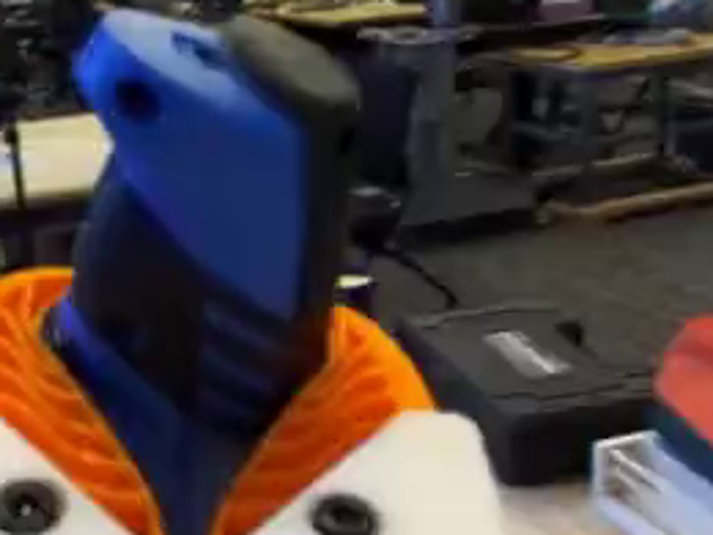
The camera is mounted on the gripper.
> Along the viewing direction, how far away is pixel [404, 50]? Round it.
438 cm.
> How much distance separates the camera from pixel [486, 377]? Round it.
89 cm.
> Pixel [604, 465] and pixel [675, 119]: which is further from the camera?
Pixel [675, 119].
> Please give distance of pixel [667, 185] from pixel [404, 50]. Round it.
138 cm.
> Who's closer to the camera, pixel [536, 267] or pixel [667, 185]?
Pixel [536, 267].
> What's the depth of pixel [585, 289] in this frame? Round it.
381 cm.
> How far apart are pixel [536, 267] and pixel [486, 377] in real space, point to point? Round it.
320 cm.
